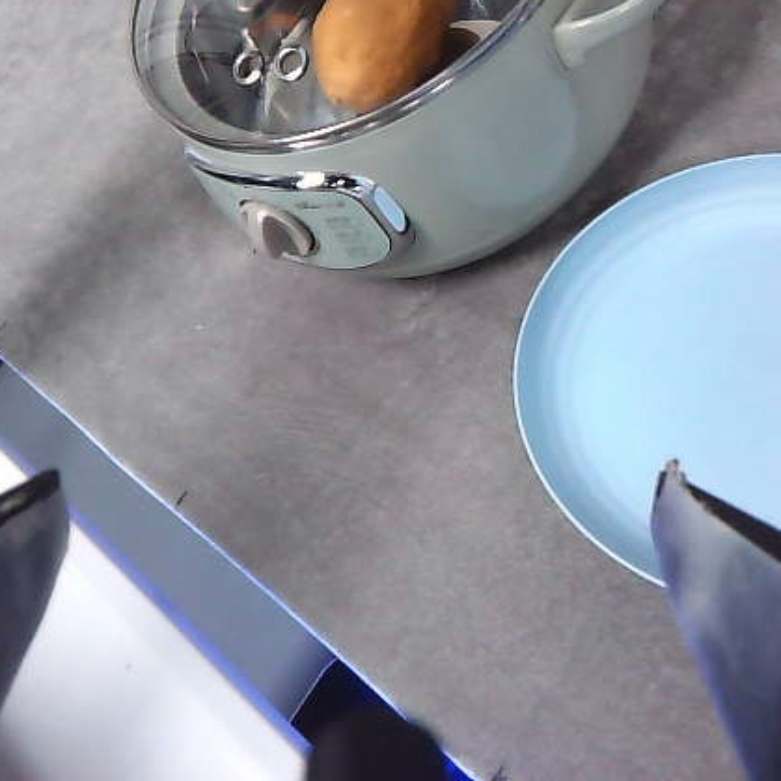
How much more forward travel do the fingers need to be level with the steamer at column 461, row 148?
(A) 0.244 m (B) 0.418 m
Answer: (A) 0.244 m
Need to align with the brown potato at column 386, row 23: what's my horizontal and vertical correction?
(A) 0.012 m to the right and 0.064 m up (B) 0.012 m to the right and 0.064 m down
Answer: (A) 0.012 m to the right and 0.064 m up
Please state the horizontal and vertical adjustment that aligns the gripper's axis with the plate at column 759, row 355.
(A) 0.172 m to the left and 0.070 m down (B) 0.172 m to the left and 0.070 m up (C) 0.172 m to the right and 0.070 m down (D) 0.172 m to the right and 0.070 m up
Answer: (C) 0.172 m to the right and 0.070 m down
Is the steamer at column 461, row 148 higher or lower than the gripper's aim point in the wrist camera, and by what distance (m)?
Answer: 0.016 m up
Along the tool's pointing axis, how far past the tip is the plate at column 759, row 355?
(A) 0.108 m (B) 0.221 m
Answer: (B) 0.221 m
